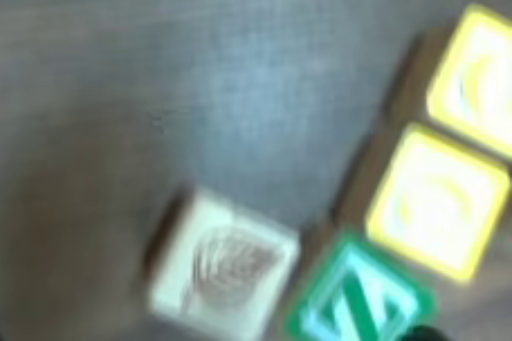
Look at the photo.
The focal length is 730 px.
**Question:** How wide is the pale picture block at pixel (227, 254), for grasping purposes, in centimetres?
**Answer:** Close to 3.1 centimetres.

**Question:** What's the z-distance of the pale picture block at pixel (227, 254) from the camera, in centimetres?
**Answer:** 17.9 centimetres.

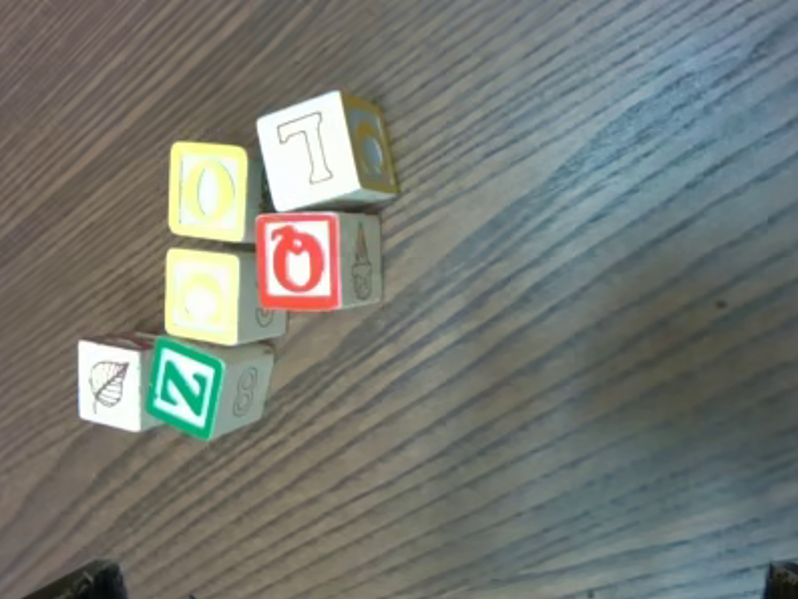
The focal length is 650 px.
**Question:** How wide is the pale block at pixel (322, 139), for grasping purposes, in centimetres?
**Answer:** Close to 4.0 centimetres.

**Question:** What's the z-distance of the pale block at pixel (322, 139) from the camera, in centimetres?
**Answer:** 19.1 centimetres.

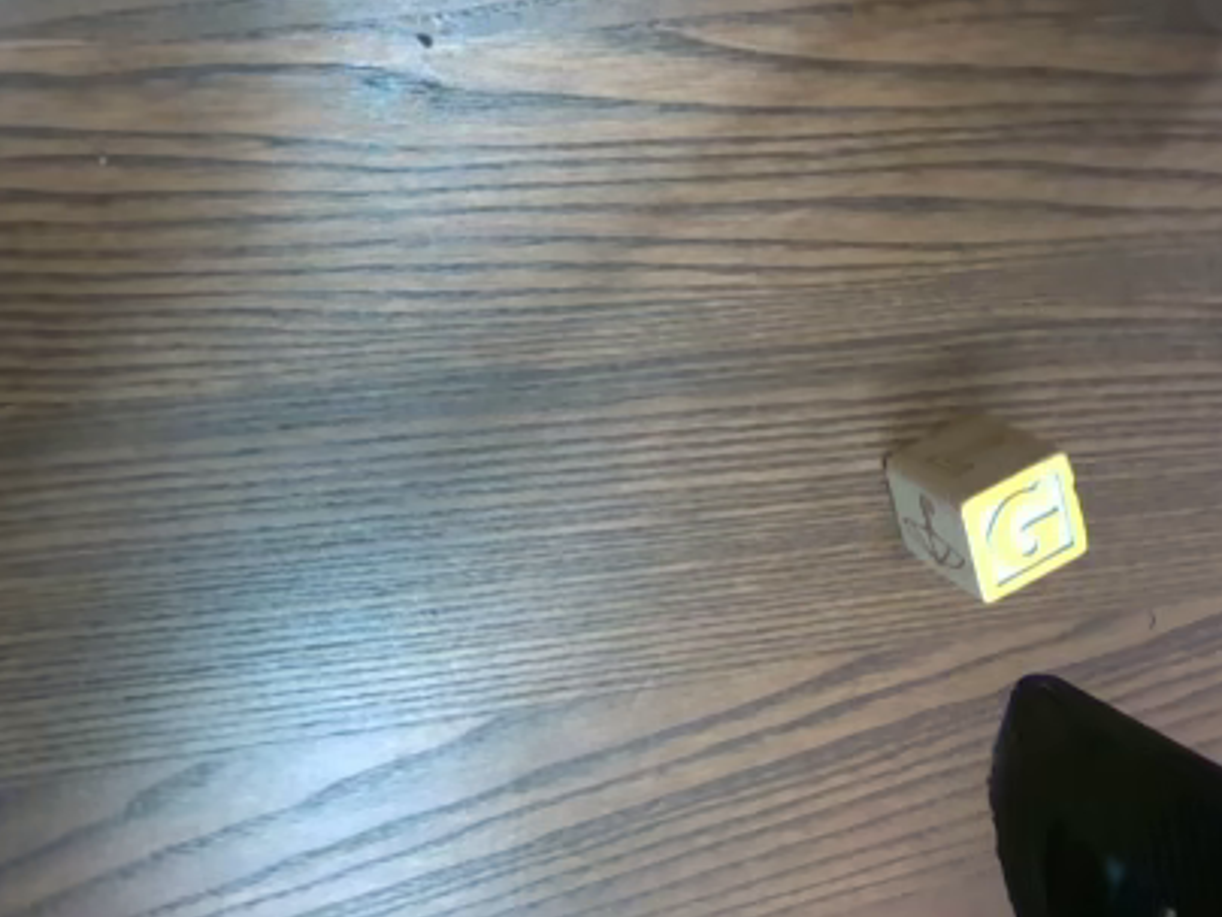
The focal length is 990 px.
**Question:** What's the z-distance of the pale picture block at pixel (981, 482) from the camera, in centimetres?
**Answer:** 22.8 centimetres.

